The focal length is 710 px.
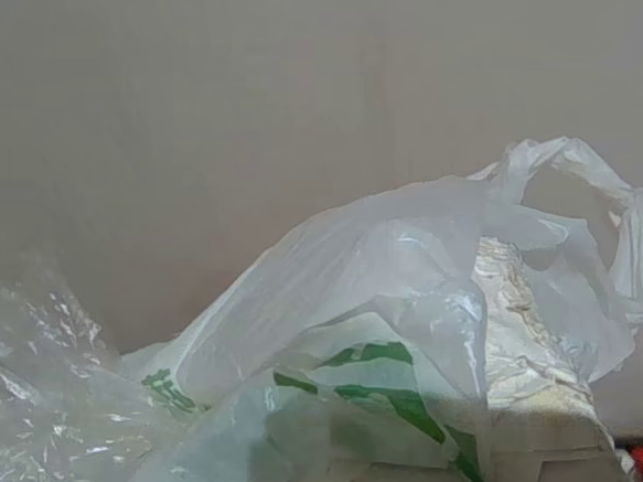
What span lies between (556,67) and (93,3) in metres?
0.35

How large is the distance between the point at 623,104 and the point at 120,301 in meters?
0.51

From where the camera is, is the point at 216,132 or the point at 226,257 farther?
the point at 226,257

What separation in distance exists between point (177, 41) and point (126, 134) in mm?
99

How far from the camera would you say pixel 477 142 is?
0.59 m

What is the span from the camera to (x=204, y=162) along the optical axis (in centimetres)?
62.8

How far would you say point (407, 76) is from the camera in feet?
1.84

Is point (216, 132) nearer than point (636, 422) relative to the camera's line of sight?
Yes

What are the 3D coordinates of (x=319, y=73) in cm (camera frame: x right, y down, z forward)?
(-0.1, -12.8, 56.6)

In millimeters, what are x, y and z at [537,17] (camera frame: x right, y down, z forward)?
(159, -164, 523)

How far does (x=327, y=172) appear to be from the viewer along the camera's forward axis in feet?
2.05

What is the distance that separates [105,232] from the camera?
0.69 metres

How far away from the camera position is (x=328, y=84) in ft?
1.87

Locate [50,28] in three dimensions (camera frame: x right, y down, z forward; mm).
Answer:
(-199, -156, 561)

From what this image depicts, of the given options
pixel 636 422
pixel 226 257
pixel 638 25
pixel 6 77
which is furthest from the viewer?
pixel 636 422

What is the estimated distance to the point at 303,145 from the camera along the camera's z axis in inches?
23.95

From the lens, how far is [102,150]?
62.7 centimetres

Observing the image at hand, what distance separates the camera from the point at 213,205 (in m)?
0.66

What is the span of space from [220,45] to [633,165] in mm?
353

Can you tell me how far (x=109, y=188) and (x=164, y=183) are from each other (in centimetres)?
5.0

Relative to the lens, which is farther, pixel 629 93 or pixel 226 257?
pixel 226 257

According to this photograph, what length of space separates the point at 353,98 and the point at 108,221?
259 mm

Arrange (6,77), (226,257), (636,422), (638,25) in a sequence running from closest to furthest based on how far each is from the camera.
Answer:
(638,25)
(6,77)
(226,257)
(636,422)
